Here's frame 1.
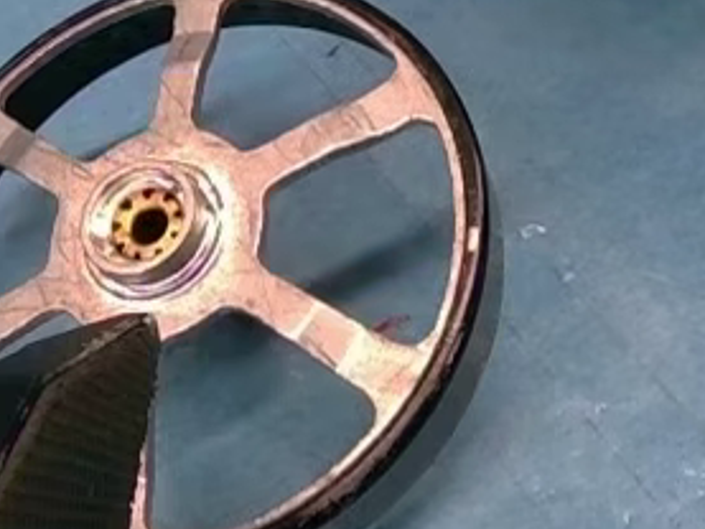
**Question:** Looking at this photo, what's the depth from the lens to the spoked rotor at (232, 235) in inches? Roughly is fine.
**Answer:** 5 in

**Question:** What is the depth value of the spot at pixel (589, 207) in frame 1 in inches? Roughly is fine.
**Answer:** 6 in

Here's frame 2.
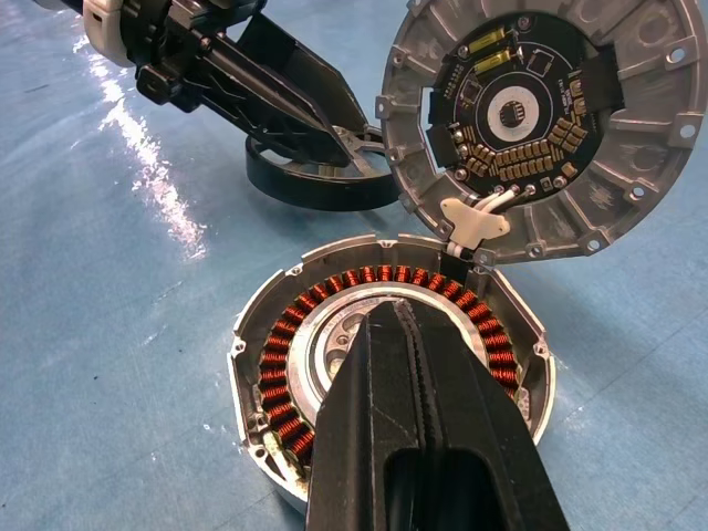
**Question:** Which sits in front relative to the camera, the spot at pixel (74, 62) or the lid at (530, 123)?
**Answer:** the lid at (530, 123)

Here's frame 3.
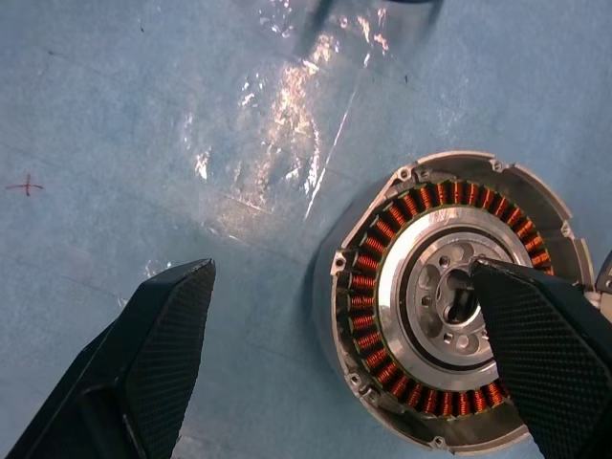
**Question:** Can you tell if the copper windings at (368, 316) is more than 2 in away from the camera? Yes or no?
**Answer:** yes

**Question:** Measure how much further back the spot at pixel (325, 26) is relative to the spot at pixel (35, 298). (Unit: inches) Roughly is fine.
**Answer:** 1 in

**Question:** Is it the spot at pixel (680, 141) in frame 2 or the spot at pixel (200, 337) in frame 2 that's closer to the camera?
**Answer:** the spot at pixel (680, 141) in frame 2

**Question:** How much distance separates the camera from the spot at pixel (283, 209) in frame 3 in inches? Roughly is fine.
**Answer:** 6 in

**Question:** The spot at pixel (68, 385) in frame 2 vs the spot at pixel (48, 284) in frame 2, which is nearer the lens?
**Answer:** the spot at pixel (68, 385) in frame 2

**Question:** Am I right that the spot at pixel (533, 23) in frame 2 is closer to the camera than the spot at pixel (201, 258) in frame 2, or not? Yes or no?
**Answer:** yes

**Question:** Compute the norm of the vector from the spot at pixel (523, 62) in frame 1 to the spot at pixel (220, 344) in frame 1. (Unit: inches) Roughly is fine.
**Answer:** 3 in

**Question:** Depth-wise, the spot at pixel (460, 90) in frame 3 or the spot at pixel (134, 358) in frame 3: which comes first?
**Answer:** the spot at pixel (134, 358) in frame 3

